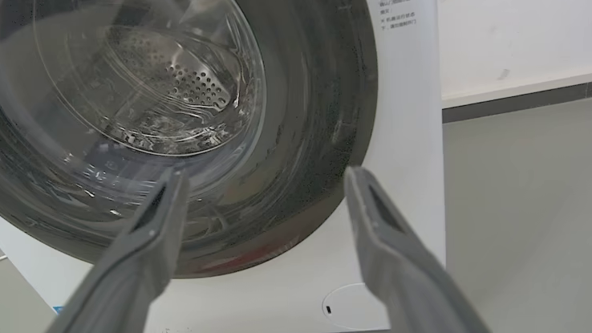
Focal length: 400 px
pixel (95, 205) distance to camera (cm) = 49.1
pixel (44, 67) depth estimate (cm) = 44.4
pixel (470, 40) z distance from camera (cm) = 99.7
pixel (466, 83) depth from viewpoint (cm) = 106.5
